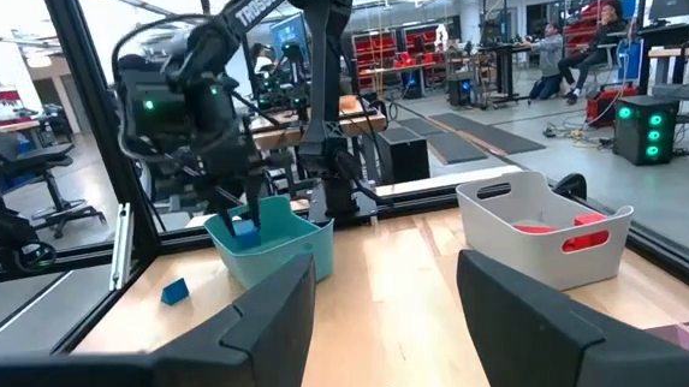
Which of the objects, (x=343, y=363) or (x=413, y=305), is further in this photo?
(x=413, y=305)

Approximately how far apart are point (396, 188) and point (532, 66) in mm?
5559

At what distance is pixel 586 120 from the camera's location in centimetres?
408.2

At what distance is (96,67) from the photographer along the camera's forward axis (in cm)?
62.4

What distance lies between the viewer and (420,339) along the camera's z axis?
1.296 ft

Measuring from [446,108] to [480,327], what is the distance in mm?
5739

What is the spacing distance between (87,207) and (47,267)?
11.083 ft

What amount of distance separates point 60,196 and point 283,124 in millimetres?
2905

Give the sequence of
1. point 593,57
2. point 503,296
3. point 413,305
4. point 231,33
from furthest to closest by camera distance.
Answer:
1. point 593,57
2. point 231,33
3. point 413,305
4. point 503,296

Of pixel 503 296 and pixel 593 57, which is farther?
pixel 593 57

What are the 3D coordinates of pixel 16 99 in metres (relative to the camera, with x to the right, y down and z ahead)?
(-3.386, -0.975, 4.094)

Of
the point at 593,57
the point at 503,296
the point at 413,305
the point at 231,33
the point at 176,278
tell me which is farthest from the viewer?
the point at 593,57

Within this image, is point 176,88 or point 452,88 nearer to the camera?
point 176,88

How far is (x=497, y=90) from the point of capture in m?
5.351

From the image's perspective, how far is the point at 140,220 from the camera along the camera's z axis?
69.4 cm

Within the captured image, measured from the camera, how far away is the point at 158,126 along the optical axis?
465 millimetres

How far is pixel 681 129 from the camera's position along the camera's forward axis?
3206 millimetres

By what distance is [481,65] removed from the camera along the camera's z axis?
518.5 centimetres

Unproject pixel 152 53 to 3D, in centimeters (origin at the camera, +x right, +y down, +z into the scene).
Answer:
(-22.7, -16.6, 46.5)

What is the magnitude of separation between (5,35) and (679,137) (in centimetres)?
647.2

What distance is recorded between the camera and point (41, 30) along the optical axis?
4.192 meters

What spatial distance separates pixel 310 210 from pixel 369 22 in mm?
4706

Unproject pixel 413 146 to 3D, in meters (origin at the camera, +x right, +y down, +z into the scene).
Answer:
(0.437, -0.301, 2.457)
